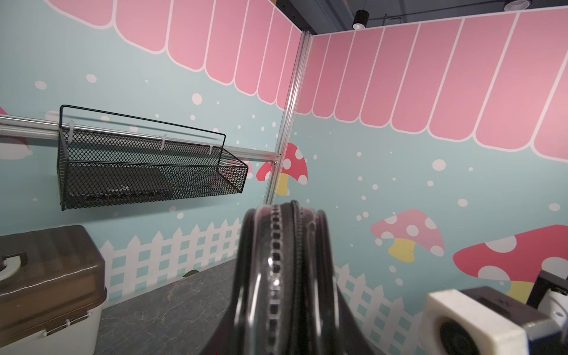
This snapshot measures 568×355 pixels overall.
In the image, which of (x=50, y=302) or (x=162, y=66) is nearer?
(x=50, y=302)

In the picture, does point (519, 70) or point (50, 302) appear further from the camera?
point (519, 70)

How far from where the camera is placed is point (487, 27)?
1.687ft

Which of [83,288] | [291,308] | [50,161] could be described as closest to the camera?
[291,308]

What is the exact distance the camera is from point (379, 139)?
67.2cm

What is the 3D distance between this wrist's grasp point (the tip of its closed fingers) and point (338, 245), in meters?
0.717

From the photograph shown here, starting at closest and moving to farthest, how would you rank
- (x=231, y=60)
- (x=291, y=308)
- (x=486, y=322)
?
(x=291, y=308)
(x=486, y=322)
(x=231, y=60)

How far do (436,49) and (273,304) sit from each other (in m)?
0.780

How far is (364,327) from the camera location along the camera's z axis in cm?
68.4

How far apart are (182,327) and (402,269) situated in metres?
0.652

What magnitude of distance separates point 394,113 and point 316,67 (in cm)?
37.7

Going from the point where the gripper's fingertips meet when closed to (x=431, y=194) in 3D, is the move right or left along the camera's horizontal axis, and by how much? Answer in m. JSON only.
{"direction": "right", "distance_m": 0.424}

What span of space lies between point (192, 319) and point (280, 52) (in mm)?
903

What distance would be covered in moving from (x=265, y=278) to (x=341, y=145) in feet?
2.418

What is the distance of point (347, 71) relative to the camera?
0.752 meters

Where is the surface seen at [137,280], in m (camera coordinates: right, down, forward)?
(-0.452, 0.308, 0.602)

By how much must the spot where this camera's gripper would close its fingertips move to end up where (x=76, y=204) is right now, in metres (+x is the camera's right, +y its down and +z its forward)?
(-0.345, -0.001, 0.230)

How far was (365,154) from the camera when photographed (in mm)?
700

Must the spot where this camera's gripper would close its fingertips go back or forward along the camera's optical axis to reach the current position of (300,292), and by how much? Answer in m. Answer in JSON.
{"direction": "back", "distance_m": 0.029}

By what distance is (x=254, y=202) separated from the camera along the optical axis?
0.917 metres

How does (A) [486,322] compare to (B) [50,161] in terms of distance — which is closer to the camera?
(A) [486,322]

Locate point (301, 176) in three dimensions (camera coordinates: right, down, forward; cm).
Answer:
(6.5, 1.8, 86.7)

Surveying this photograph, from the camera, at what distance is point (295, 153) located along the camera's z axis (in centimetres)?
89.1

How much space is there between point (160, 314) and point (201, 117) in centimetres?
53.5

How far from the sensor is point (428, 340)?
105 mm

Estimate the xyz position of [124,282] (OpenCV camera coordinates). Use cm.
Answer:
(-47.1, 29.9, 57.5)

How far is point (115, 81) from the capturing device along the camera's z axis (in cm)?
45.6
